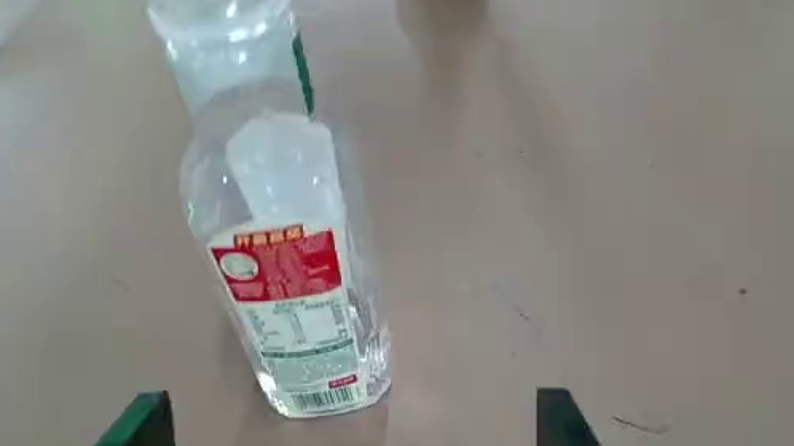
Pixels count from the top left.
<question>Should the end effector go left or right so it's aligned with the drink located at (281, 204)? Format: JSON</question>
<answer>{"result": "left"}</answer>
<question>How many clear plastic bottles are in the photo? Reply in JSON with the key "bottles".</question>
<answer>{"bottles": 1}</answer>
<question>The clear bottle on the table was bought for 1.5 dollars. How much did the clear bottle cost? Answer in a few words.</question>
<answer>1.5 dollars</answer>
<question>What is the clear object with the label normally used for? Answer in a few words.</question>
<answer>Holding liquid</answer>
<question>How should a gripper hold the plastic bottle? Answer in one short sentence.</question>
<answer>Grip it gently around the middle so the thin plastic isn't crushed.</answer>
<question>How far in front of the tool tip does the drink located at (281, 204) sit along the gripper's axis, ignoring sideways offset? [cm] Format: JSON</question>
<answer>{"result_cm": 5}</answer>
<question>In the tool frame, what's the up-or-down component of the offset to the drink located at (281, 204) from the tool axis? [cm] Format: JSON Positive means up.</question>
<answer>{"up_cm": 4}</answer>
